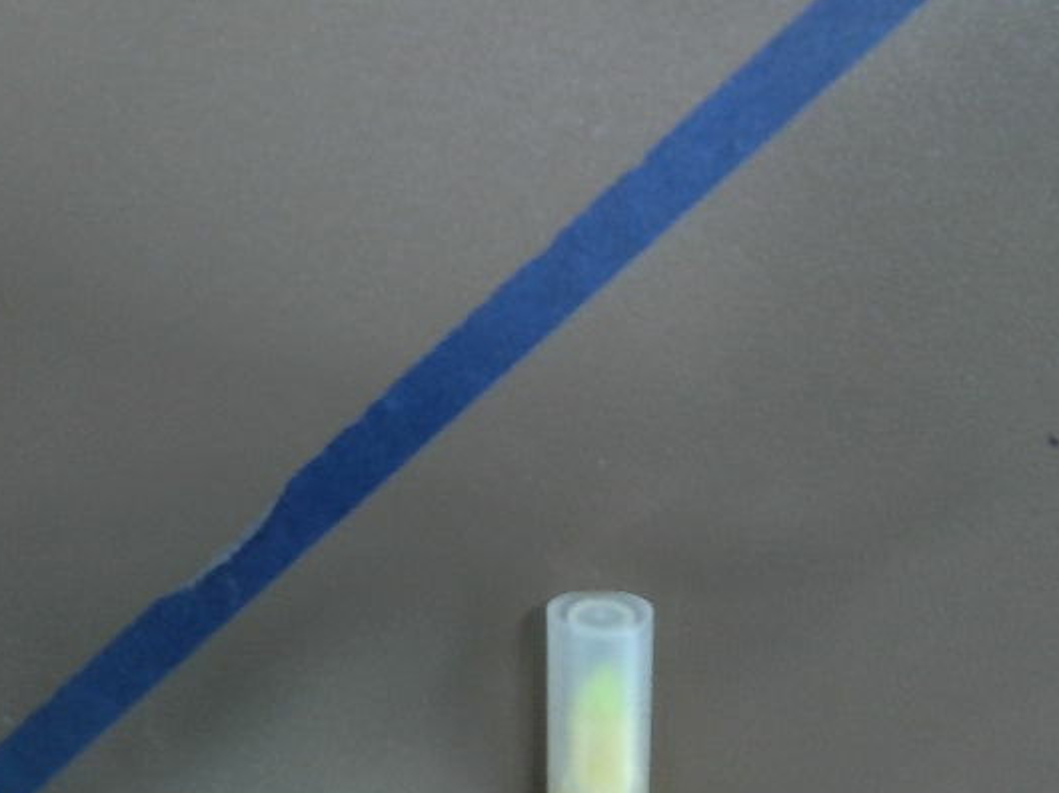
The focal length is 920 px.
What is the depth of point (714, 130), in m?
0.130
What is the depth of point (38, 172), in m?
0.135
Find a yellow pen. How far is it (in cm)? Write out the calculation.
Location: (594, 730)
Opposite edges: (546, 735), (650, 735)
Apparent size = 650 - 546 = 104 px
Actual size ≈ 1.6 cm
Distance from the camera = focal length * actual size / apparent size = 920 * 1.6 / 104 = 14.2 cm
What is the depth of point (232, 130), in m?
0.133
